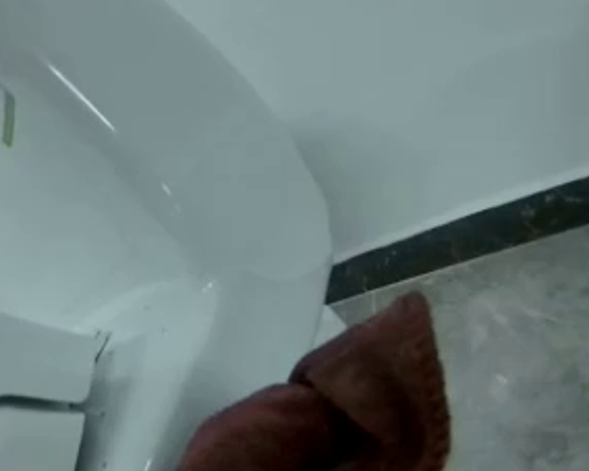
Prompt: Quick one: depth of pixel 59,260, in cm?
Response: about 20.0 cm

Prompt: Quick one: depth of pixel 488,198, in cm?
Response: about 51.5 cm

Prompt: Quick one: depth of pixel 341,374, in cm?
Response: about 7.9 cm

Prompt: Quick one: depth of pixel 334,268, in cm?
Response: about 64.0 cm

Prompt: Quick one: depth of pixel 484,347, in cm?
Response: about 43.8 cm

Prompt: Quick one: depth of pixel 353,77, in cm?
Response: about 45.2 cm

